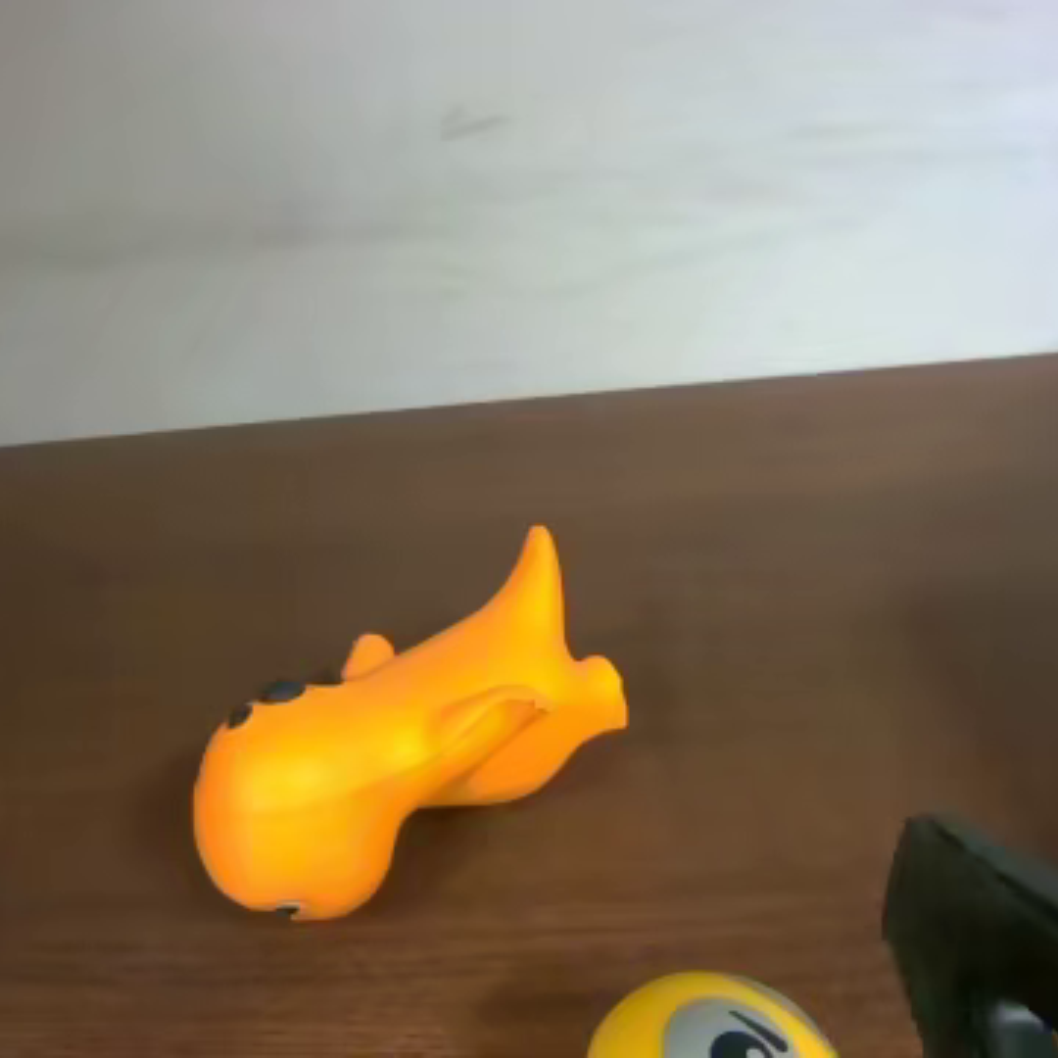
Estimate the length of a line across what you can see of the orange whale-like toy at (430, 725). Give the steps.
True size: about 12.9 cm
Edge pixels: (203, 863), (566, 644)
Size in pixels = sqrt((566 - 203)^2 + (863 - 644)^2) = 424 px
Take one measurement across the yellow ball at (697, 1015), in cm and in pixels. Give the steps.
True size: about 4.1 cm
Edge pixels: (609, 1015), (806, 1015)
Size in pixels = 806 - 609 = 197 px
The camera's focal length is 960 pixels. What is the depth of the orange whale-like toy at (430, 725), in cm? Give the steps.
Depth = focal length * true size / size in pixels = 960 * 12.9 / 424 = 29.2 cm
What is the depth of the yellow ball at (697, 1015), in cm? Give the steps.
Depth = focal length * true size / size in pixels = 960 * 4.1 / 197 = 20.0 cm
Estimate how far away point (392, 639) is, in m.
0.416
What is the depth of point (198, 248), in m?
0.594
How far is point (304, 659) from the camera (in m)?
0.412
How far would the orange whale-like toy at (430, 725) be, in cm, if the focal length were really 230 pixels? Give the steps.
Depth = focal length * true size / size in pixels = 230 * 12.9 / 424 = 7.0 cm
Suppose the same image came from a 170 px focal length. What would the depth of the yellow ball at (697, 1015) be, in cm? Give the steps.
Depth = focal length * true size / size in pixels = 170 * 4.1 / 197 = 3.5 cm
